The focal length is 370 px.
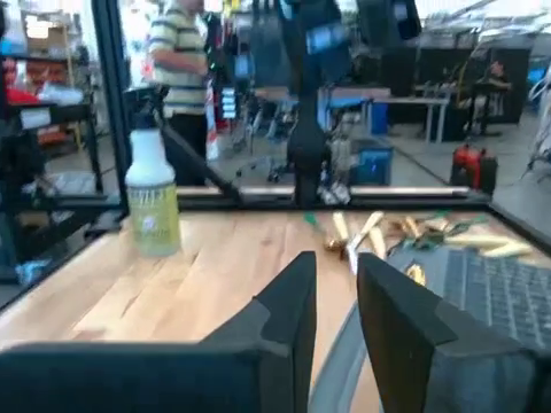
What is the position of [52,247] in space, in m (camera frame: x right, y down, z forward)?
(-1.164, 0.213, 2.036)

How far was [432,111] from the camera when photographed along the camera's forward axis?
491.5 cm

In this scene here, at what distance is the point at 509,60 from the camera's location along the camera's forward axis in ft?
14.997

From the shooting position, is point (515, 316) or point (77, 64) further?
point (77, 64)

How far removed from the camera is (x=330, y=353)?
14.02 inches

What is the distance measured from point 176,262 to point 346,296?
0.254 m

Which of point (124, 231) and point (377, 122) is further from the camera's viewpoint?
point (377, 122)

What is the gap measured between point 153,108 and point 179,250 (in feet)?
0.709

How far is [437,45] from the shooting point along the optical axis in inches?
182.85

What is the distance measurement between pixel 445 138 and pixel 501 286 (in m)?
5.297

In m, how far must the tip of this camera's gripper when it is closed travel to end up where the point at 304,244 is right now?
0.494

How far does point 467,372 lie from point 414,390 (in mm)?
20

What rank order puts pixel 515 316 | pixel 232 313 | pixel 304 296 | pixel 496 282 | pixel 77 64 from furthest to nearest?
pixel 77 64
pixel 232 313
pixel 496 282
pixel 515 316
pixel 304 296

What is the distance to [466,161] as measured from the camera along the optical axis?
9.971 ft

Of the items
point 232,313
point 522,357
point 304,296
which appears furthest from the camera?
point 232,313

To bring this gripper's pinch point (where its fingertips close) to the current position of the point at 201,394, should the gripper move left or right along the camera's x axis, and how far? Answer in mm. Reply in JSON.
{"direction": "left", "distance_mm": 26}

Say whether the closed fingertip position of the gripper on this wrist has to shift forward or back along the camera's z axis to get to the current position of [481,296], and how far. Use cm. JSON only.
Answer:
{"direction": "forward", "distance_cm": 17.4}

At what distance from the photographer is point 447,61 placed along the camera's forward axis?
4.687 m

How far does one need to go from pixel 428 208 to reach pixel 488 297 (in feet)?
1.598

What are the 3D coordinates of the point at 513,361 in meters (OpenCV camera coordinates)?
(0.026, 0.017, 0.039)

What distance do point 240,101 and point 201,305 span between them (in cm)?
202.8

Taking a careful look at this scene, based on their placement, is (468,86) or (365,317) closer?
(365,317)

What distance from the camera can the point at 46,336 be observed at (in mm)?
403

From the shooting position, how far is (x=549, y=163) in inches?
148.72

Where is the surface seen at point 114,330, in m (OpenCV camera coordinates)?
(-0.170, 0.132, 0.408)

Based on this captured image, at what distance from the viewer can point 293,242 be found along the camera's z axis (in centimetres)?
61.0

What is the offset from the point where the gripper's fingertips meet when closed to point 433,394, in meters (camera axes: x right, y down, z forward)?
(0.006, 0.012, -0.051)
